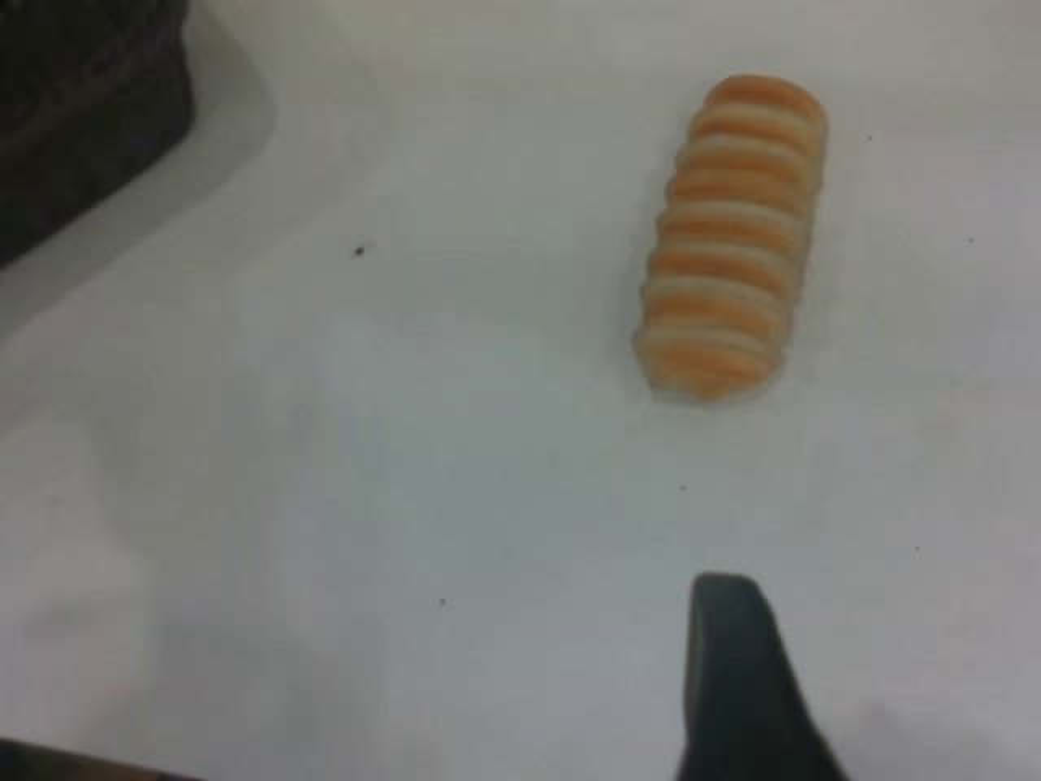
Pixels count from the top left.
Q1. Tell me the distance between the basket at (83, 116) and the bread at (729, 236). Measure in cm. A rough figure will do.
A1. About 29 cm

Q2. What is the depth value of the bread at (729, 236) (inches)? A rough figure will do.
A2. About 16 in

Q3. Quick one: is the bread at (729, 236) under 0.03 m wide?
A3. No

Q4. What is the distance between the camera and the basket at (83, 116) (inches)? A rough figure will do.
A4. About 17 in

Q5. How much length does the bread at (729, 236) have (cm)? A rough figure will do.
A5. About 14 cm

